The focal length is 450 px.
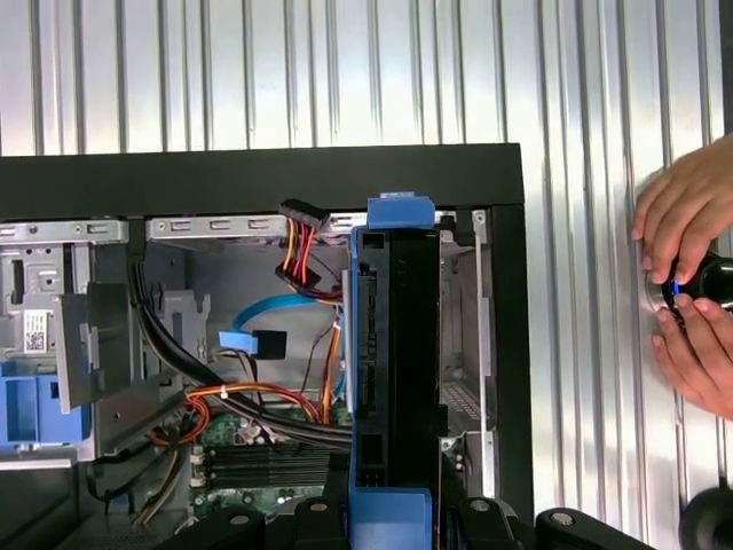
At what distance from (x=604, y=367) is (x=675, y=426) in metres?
0.091

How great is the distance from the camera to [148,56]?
428 millimetres

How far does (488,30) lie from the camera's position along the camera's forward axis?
434 millimetres

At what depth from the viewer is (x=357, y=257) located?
0.126 meters

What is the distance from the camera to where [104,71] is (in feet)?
1.403

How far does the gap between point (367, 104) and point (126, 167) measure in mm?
248

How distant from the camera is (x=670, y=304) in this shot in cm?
41.3

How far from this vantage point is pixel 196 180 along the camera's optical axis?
25.2cm

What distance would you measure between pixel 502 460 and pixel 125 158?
0.270 metres

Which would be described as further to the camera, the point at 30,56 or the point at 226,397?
the point at 30,56

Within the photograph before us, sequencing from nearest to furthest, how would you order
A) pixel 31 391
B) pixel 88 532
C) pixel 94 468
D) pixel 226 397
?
pixel 31 391 → pixel 226 397 → pixel 88 532 → pixel 94 468

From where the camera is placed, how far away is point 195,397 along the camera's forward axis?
0.329 metres

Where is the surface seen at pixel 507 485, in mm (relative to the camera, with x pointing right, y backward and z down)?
(79, -253, 116)

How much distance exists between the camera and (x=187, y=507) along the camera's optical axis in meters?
0.410

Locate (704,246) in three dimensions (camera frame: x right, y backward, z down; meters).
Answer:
(0.284, -0.376, -0.028)

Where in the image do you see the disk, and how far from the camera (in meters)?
(395, 344), 0.126 meters

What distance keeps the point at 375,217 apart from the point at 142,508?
0.391m

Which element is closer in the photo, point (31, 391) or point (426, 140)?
point (31, 391)
